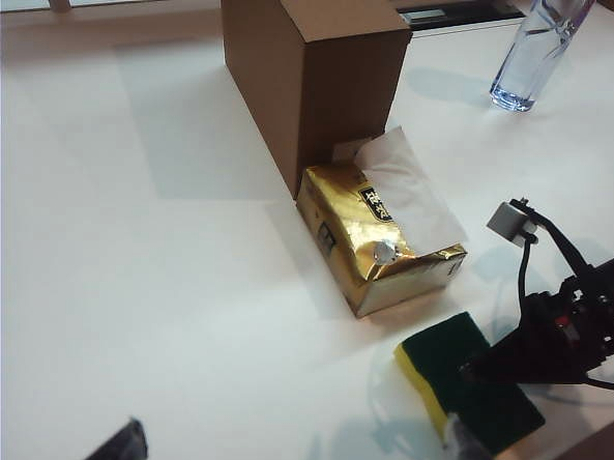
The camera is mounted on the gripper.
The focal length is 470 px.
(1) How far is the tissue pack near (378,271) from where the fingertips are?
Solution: That's about 28.1 centimetres.
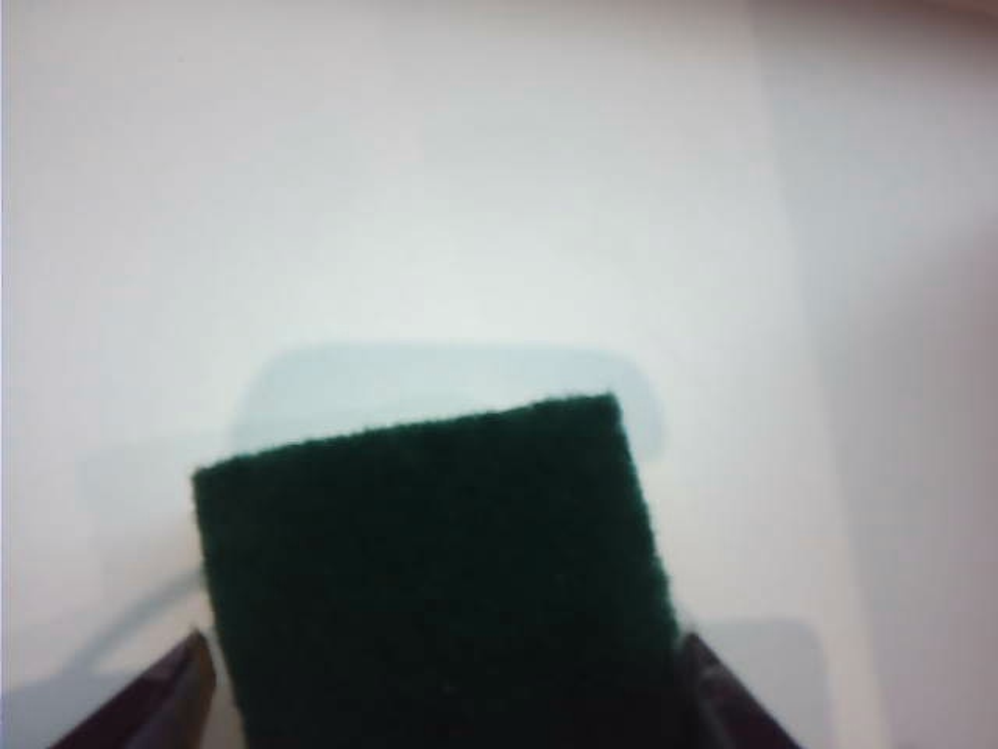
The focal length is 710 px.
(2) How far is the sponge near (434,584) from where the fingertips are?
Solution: That's about 1.2 centimetres.
